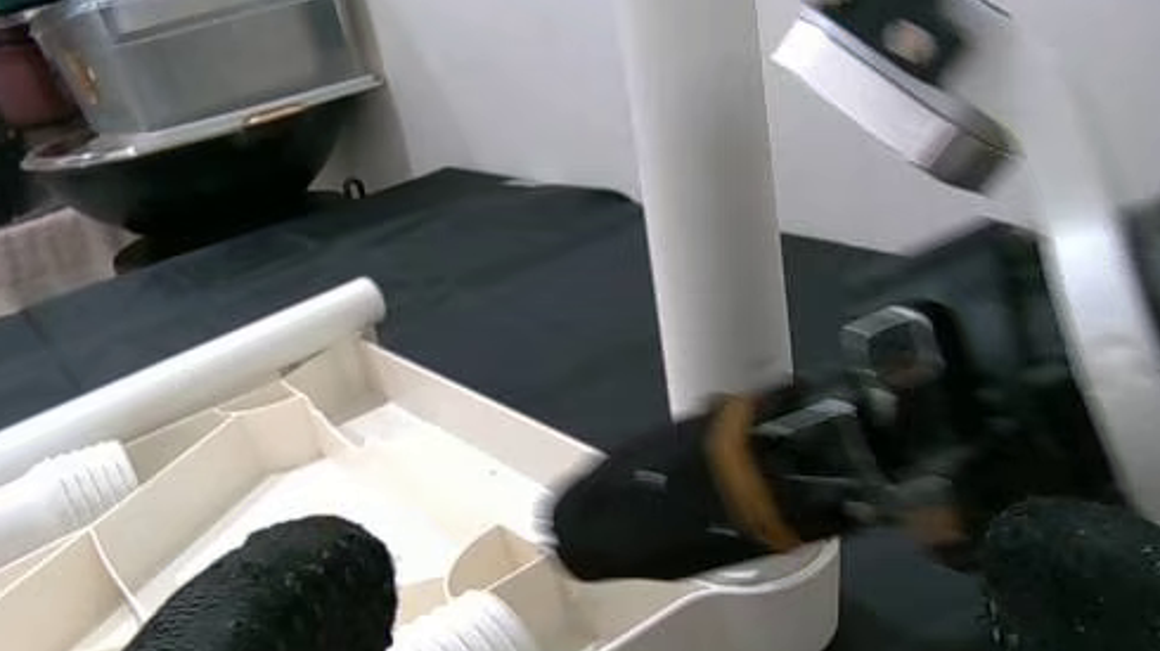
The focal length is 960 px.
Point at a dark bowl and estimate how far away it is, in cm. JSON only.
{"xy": [235, 181], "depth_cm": 90.9}
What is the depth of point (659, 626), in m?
0.26
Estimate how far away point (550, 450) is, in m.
0.37
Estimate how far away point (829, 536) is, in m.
0.19
